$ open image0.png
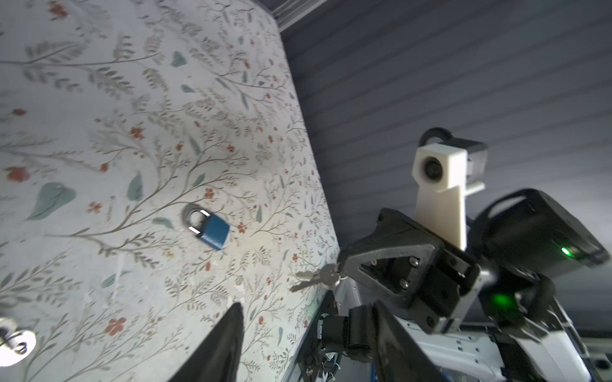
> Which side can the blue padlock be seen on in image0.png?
left
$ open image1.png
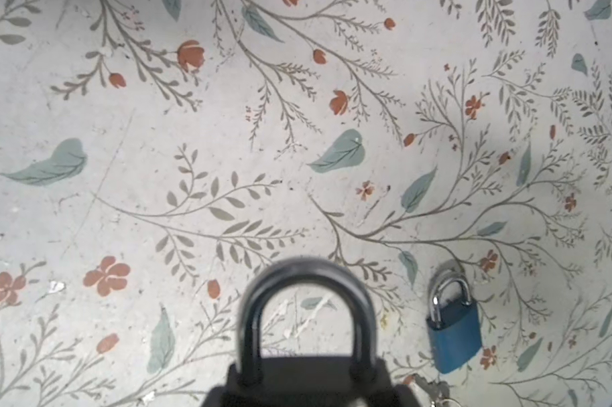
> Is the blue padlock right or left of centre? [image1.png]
right
